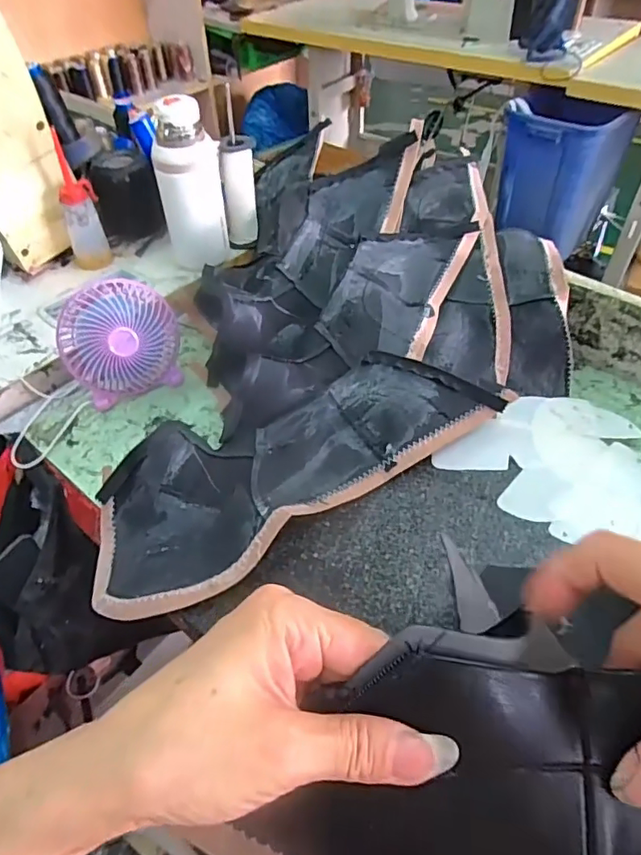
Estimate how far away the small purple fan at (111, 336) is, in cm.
64.0
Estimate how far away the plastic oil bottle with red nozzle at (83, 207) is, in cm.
77.2
